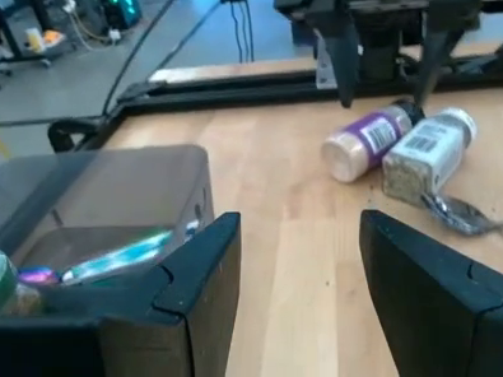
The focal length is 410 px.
How far must you still advance to be level with the spoon? Measure in m. Use a full sentence. Answer: The forward offset of the spoon from the gripper's fingertips along the gripper's pointing direction is 0.194 m.
Find the left/right offset of the spoon relative to the tips of the gripper. Measure in m. Use a full sentence. Answer: The left/right displacement of the spoon relative to the tool tip is 0.143 m to the right.
